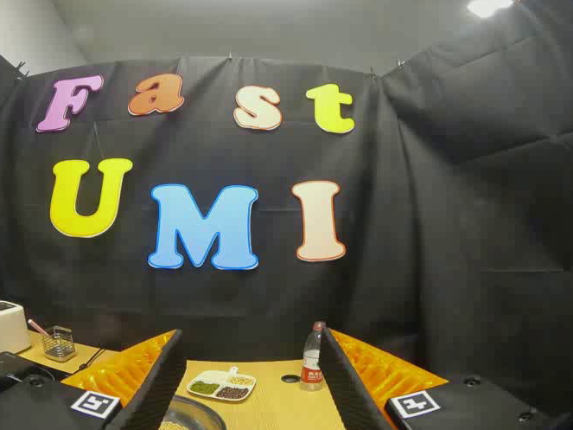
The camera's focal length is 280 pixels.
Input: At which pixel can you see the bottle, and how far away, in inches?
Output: (311, 358), 24.0 inches
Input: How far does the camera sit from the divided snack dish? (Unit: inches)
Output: roughly 23.1 inches
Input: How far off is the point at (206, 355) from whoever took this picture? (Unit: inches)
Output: roughly 31.2 inches
